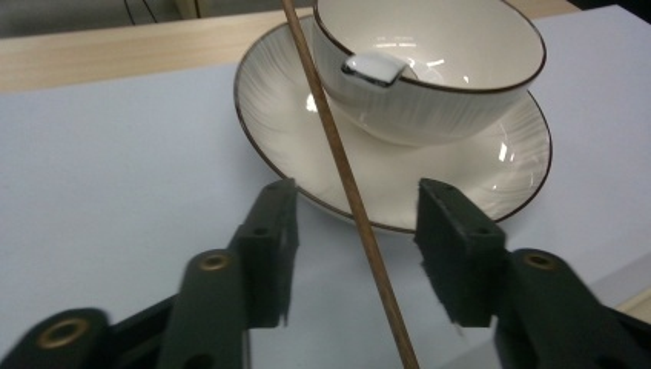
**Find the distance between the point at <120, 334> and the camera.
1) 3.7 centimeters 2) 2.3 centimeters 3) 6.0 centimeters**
3)

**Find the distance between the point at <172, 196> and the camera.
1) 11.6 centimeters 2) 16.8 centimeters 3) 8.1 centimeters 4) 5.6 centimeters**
2)

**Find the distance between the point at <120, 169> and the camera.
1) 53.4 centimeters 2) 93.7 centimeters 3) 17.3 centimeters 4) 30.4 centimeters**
3)

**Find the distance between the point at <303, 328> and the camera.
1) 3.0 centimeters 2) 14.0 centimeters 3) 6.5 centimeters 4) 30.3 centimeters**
2)

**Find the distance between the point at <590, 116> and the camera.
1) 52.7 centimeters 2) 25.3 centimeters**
2)

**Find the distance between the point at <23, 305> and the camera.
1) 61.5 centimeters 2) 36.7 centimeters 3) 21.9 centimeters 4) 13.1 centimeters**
4)

